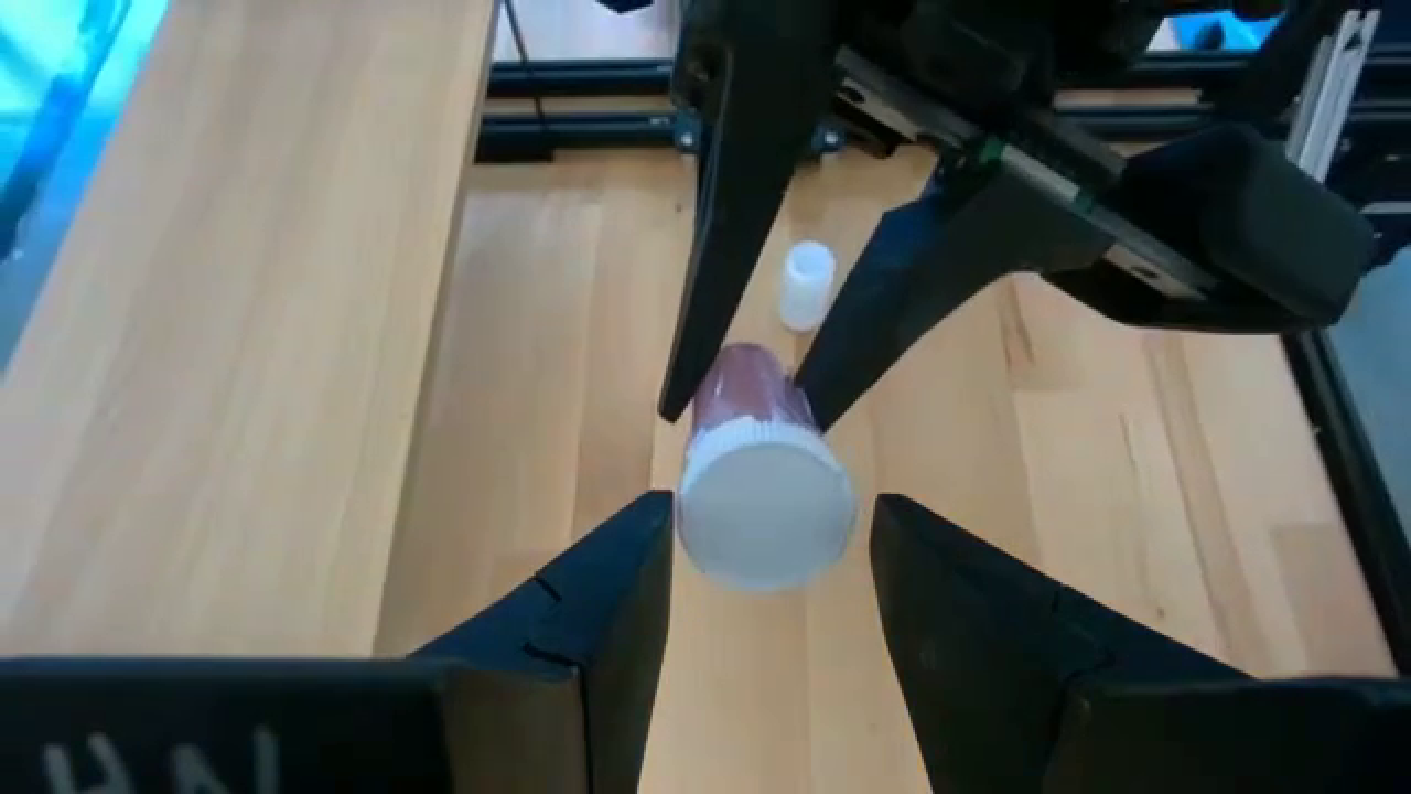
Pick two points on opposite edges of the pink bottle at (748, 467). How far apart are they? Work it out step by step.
Physical span ≈ 2.3 cm
Opposite edges: (686, 467), (843, 467)
Span in the image = 843 - 686 = 157 px
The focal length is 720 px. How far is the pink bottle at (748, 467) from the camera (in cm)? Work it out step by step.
Distance = focal length · physical span / span in the image = 720 · 2.3 / 157 = 10.5 cm
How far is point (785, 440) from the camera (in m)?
0.105
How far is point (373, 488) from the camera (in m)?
0.301
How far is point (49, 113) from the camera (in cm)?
177.3
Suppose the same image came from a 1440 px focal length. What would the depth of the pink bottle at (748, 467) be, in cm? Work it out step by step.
Distance = focal length · physical span / span in the image = 1440 · 2.3 / 157 = 21.1 cm
